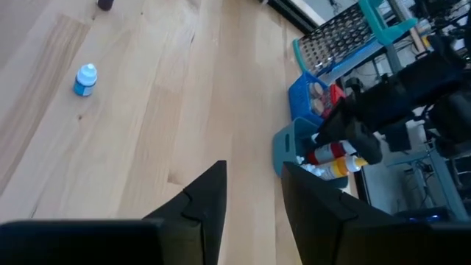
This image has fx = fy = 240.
Which way is the blue bottle from the gripper, left or right?
left
I need the approach-axis distance from the fingertips to the blue bottle. No need to be exact.
~15 cm
